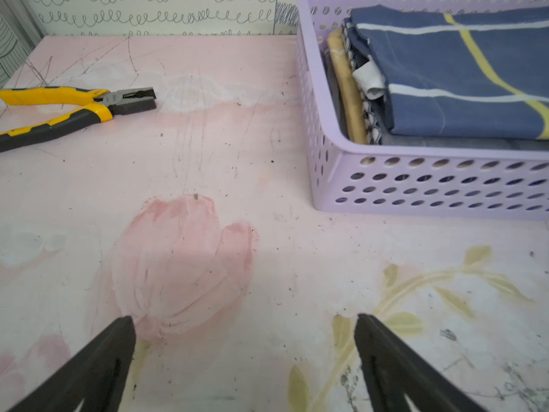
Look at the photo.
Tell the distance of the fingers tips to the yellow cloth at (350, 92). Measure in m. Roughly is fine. 0.22m
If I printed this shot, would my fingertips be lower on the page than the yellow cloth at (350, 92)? yes
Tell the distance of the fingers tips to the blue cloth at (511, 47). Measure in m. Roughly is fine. 0.33m
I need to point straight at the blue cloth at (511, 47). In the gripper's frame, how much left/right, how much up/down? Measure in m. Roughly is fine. right 0.25m, then up 0.11m
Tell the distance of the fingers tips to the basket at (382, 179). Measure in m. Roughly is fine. 0.13m
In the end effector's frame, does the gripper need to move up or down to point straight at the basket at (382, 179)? up
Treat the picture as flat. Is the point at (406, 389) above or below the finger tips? below
